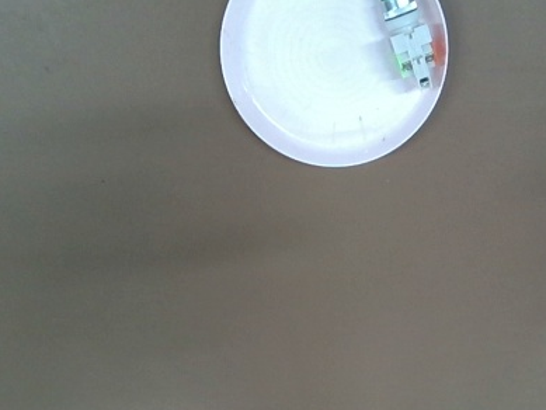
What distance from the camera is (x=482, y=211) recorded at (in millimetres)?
491

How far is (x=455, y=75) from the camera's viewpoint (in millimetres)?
453

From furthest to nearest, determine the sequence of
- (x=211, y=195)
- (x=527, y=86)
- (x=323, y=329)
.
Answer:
(x=323, y=329) > (x=211, y=195) > (x=527, y=86)

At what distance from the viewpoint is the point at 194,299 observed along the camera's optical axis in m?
0.556

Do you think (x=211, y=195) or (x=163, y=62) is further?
(x=211, y=195)

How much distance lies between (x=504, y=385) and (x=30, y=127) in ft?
1.750

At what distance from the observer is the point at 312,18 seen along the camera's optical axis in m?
0.450

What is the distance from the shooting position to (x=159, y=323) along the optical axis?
1.868 ft

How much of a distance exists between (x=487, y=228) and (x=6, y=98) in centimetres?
44.8

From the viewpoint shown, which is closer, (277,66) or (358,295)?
(277,66)

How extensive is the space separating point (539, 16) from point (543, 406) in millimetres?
407

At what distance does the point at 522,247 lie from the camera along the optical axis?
1.636 ft

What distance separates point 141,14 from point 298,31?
13.0 cm

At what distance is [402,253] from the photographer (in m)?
0.514

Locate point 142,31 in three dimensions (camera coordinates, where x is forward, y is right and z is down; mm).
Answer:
(472, -107, -143)

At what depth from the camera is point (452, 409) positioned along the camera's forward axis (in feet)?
1.874

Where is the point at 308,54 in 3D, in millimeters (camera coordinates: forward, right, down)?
(460, 30, -126)

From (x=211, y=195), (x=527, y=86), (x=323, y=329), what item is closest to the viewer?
(x=527, y=86)

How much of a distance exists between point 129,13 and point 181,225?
189 millimetres

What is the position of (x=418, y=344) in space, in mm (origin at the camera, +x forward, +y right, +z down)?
(547, 152, 145)

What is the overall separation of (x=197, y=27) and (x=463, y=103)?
234 mm

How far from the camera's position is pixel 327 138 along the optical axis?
483 millimetres

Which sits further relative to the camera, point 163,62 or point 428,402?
point 428,402
